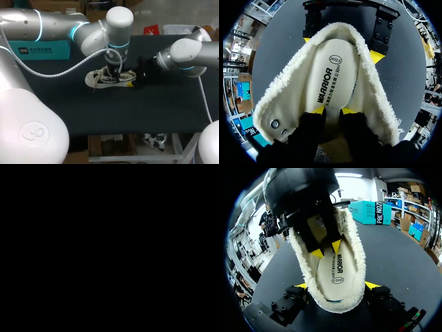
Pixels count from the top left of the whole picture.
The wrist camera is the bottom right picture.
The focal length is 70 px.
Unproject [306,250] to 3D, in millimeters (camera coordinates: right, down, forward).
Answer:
(-55, -8, 121)

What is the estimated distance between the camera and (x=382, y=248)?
178 mm

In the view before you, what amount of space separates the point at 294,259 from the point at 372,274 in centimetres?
20.5

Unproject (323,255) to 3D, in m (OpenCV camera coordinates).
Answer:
(-0.029, 0.000, 0.144)

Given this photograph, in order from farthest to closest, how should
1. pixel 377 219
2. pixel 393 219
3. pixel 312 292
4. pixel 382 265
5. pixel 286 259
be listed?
pixel 393 219
pixel 377 219
pixel 286 259
pixel 382 265
pixel 312 292

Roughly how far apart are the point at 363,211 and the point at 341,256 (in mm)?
336

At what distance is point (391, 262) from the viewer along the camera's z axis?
0.435 feet

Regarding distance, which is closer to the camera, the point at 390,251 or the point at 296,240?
the point at 296,240

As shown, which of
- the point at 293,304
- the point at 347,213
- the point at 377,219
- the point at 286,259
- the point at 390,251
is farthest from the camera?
the point at 377,219

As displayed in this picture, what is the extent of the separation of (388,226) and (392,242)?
25.0 cm

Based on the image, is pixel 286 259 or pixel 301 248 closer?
pixel 301 248

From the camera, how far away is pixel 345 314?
0.07m

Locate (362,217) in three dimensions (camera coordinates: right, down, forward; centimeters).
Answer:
(14.7, -21.6, 35.4)

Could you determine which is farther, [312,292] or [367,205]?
[367,205]

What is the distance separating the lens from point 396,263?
0.13 meters

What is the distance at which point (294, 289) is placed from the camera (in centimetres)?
6.6

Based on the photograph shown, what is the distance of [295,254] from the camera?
8.23 inches

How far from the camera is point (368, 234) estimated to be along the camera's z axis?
0.864 ft

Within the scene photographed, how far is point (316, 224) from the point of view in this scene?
118 mm

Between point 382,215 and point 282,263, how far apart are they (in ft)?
1.80

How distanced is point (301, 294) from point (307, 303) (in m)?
0.02

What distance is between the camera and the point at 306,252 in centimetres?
11.9

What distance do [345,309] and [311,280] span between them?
0.168ft
